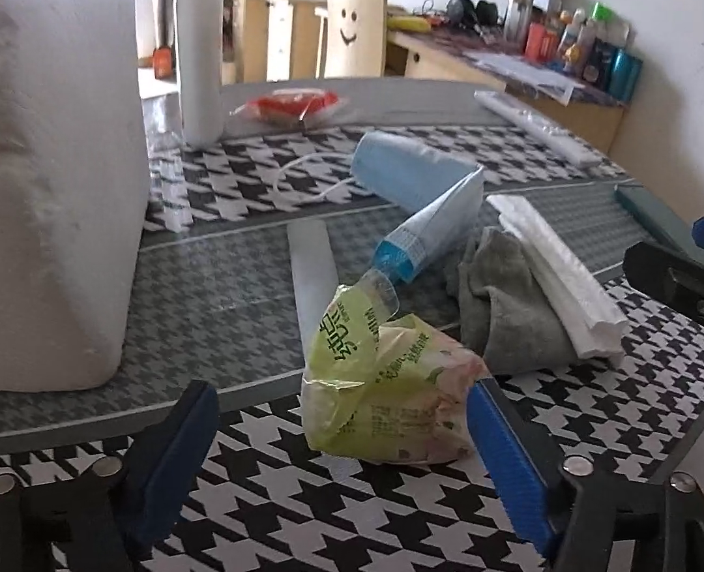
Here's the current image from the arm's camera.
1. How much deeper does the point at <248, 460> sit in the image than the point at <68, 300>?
2.8 centimeters
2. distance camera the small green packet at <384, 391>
13.4 centimeters
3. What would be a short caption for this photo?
Robot gripper over a cluttered table
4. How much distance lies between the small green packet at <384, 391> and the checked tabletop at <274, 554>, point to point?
7.1 centimeters
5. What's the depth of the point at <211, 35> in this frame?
24.5 centimeters
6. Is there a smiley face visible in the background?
Yes, there is a simple smiley face on a pale object at the back.
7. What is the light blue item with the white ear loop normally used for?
It is worn over the nose and mouth to help block germs and dust.
